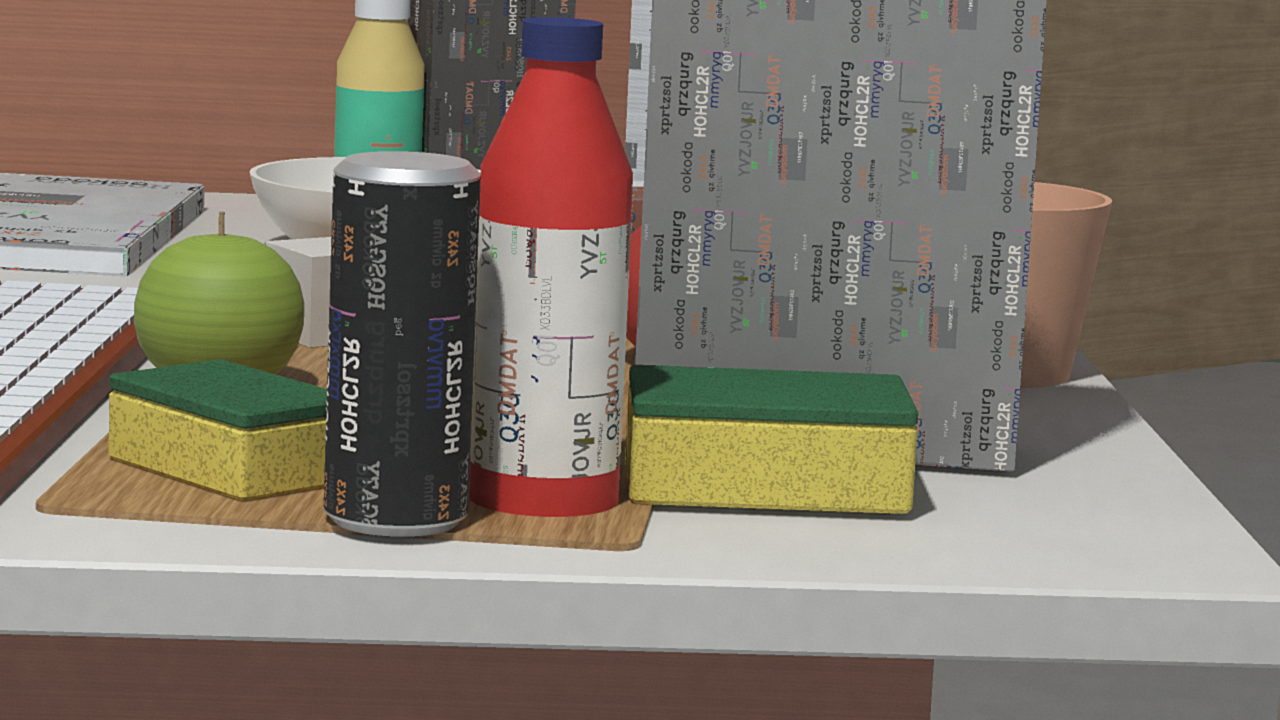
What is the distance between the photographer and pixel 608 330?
4.349 feet

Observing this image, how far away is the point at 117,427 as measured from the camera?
138.0 centimetres

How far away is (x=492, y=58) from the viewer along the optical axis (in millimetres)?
1972

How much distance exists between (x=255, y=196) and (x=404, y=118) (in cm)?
15.0

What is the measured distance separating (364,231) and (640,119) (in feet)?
2.463

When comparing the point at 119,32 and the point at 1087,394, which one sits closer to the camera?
the point at 1087,394

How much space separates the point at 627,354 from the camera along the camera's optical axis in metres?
1.638

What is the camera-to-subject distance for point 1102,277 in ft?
19.782

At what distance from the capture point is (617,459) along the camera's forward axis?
134.6cm

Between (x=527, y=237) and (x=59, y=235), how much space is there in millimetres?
559

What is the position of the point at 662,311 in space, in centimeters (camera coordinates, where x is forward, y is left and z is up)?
(144.2, -0.9, 2.0)

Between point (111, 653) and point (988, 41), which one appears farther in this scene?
point (111, 653)

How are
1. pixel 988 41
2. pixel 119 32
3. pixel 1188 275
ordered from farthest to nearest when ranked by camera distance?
pixel 1188 275, pixel 119 32, pixel 988 41

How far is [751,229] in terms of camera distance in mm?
1431

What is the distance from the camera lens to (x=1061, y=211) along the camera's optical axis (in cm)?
159.2

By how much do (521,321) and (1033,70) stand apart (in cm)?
24.0

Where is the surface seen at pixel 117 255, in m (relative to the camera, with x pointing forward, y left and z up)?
(1.789, 0.262, 0.052)

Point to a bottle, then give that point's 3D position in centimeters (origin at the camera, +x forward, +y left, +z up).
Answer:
(379,83), at (193.6, 14.1, 15.0)
